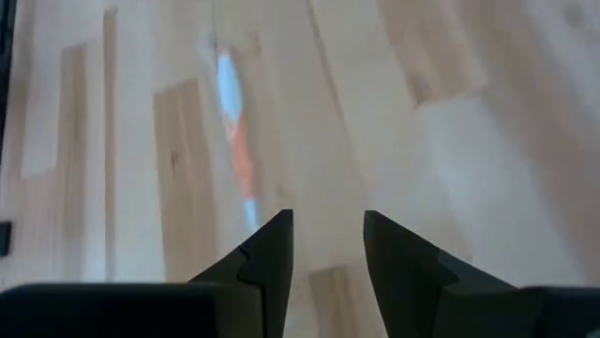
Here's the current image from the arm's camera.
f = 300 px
deeper object, pixel (101,46) vs pixel (482,241): Pixel (101,46).
viewer distance to pixel (54,85): 261 mm.
pixel (382,54) depth from viewpoint: 202 mm.
pixel (469,23) observed depth: 195 mm.
depth reading for pixel (411,287): 69 mm.
distance from camera to pixel (534,26): 185 mm.
pixel (54,85) / pixel (101,46) distance: 53 mm.
